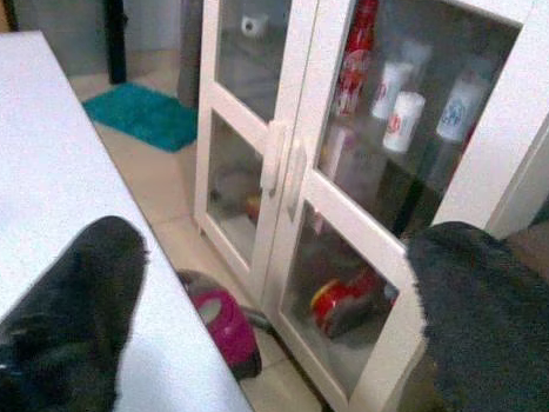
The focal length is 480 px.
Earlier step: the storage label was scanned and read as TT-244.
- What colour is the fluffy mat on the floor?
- Teal
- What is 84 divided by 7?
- 84 divided by 7 is 12.
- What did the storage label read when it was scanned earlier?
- TT-244
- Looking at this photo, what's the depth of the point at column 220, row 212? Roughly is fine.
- Approx. 47 inches
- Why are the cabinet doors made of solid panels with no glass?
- The cabinet doors aren't solid, as they have glass panes you can see through.
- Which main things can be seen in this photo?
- A glass-fronted cabinet, a floor mat, a tabletop, white cylindrical containers and two dark gripper fingers
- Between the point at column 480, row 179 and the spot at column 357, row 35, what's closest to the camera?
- The point at column 480, row 179
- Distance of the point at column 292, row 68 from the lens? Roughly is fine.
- Approx. 31 inches
